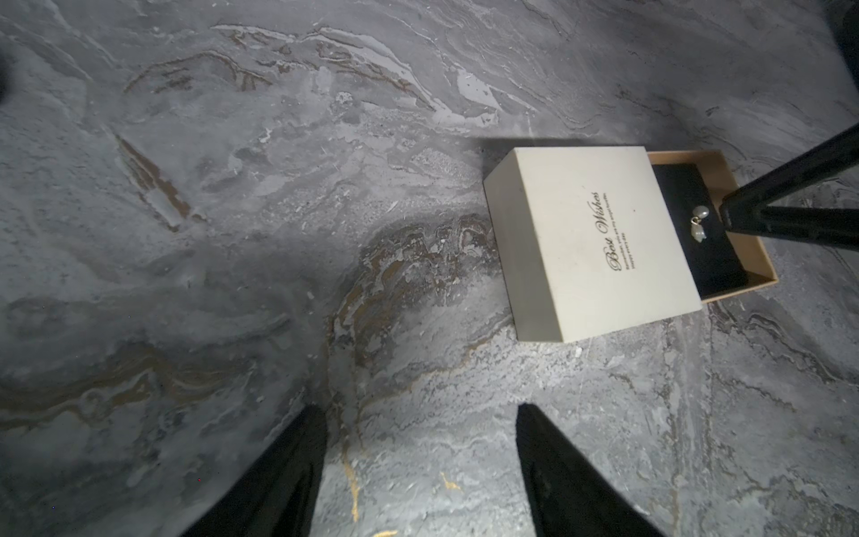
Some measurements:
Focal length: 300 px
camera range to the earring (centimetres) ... 19
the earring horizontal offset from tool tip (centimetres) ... 18 right
